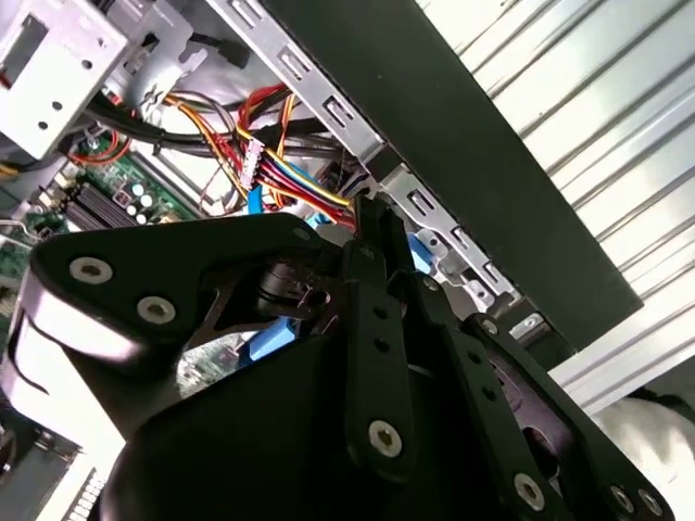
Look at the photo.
Report the depth value at the spot at (651, 237).
[1] 37 centimetres
[2] 93 centimetres
[3] 149 centimetres
[4] 58 centimetres
[1]
Report the depth value at the spot at (377, 295).
[1] 32 centimetres
[2] 5 centimetres
[3] 18 centimetres
[4] 10 centimetres
[4]
Report the depth value at the spot at (375, 436).
[1] 6 centimetres
[2] 29 centimetres
[3] 14 centimetres
[4] 3 centimetres
[1]
Report the depth value at the spot at (355, 60).
[1] 14 centimetres
[2] 6 centimetres
[3] 10 centimetres
[4] 21 centimetres
[1]
Report the depth value at the spot at (431, 208).
[1] 54 centimetres
[2] 10 centimetres
[3] 30 centimetres
[4] 17 centimetres
[4]
